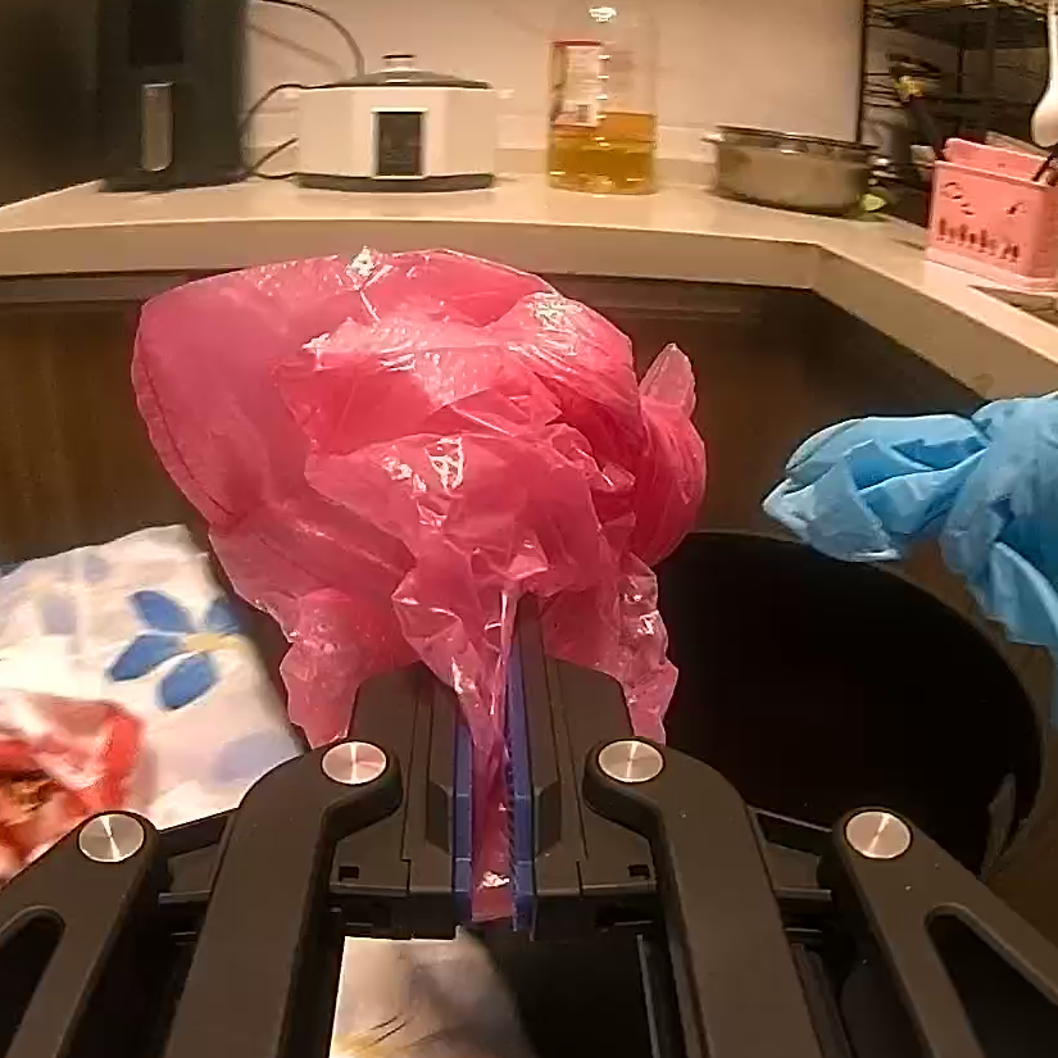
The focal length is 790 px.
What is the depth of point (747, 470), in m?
0.856
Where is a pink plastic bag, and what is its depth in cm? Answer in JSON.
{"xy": [398, 441], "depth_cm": 10.4}
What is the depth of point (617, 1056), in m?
0.216
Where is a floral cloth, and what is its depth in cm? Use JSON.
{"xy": [418, 1009], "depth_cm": 21.8}
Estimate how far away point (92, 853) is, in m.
0.062
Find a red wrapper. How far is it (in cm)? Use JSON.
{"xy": [48, 761], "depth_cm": 23.5}
